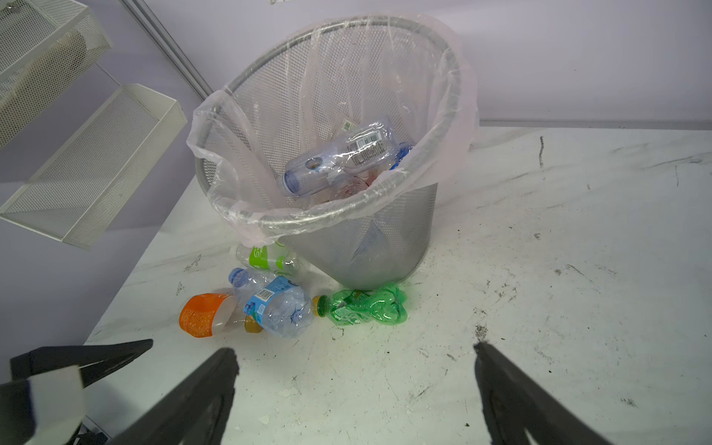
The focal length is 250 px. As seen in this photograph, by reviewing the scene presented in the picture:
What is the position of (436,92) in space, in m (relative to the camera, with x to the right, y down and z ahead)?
(0.077, -0.104, 0.228)

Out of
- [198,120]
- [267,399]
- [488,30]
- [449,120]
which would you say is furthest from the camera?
[488,30]

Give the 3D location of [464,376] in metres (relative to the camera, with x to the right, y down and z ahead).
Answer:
(0.151, 0.204, 0.336)

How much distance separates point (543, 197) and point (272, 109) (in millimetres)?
449

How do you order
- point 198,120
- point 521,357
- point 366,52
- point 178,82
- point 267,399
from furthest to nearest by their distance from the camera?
1. point 178,82
2. point 267,399
3. point 521,357
4. point 366,52
5. point 198,120

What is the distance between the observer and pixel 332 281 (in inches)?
17.76

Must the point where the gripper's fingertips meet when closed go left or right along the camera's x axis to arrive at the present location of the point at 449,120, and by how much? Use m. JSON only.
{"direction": "right", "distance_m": 0.074}

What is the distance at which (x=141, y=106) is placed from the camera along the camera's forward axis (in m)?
0.594

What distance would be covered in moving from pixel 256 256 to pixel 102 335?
0.412m

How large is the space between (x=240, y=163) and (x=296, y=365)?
0.999ft

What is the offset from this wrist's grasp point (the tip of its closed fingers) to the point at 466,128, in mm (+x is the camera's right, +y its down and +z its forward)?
(91, -114, 102)

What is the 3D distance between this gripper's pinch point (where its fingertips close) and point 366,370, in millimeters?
323

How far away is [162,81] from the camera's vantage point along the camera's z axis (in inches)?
25.79

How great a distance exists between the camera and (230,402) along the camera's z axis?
93 mm

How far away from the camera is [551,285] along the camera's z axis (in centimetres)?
35.7

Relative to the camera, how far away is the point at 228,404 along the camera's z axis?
0.298ft

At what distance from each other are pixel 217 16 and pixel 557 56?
669mm

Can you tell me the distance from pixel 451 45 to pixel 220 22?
22.58 inches

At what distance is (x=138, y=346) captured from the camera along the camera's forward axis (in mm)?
246

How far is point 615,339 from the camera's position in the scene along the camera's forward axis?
0.312 meters

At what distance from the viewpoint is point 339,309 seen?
359 mm

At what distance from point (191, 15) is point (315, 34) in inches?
18.11

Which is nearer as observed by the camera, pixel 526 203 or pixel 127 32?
pixel 526 203

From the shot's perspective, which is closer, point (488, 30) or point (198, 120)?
point (198, 120)

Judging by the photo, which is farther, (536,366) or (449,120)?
(536,366)

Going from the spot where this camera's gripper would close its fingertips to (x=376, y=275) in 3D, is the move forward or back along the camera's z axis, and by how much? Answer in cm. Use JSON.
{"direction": "forward", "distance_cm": 25.0}

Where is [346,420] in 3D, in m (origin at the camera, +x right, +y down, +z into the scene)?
(-0.007, 0.268, 0.347)
